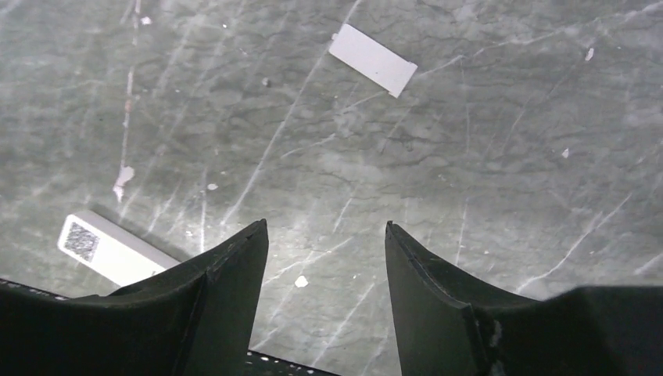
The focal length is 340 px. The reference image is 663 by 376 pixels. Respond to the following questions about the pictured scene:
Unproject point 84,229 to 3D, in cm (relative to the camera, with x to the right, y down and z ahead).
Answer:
(-20.9, 3.6, 27.7)

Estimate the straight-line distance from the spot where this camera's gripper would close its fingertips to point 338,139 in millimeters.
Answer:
122

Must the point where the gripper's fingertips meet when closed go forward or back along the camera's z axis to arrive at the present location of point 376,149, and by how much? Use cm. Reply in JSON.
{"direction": "forward", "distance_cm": 10.5}

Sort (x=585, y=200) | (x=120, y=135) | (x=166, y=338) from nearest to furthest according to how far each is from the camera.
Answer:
(x=166, y=338) → (x=585, y=200) → (x=120, y=135)

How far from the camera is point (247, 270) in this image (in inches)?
4.51

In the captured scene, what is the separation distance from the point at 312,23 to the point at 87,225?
244 mm

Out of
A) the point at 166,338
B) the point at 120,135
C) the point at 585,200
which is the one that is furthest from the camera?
the point at 120,135

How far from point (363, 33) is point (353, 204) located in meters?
0.126

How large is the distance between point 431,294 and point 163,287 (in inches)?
2.36

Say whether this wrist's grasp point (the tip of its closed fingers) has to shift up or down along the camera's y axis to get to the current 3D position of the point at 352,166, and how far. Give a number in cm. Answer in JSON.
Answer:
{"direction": "up", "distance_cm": 3.4}

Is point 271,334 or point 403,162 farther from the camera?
point 271,334

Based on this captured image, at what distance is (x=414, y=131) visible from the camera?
24.9 cm

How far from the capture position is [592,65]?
0.227 metres

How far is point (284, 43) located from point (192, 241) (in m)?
0.178

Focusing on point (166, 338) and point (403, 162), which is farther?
point (403, 162)

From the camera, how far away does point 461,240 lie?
0.253 metres

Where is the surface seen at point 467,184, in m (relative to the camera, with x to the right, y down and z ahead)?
(0.095, -0.001, 0.248)

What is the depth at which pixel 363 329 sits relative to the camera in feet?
0.896

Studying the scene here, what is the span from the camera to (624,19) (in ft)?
0.724

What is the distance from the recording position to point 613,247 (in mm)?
238

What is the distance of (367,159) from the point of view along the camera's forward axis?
25.6cm

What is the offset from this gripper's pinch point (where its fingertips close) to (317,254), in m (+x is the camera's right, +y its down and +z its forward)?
(-0.011, 0.035, 0.122)

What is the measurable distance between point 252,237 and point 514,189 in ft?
0.657

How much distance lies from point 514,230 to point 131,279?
303mm

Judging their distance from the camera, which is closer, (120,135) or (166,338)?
(166,338)

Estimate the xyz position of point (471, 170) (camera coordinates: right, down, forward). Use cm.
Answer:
(9.8, -1.2, 24.6)

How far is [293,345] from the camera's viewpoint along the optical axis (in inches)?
11.18
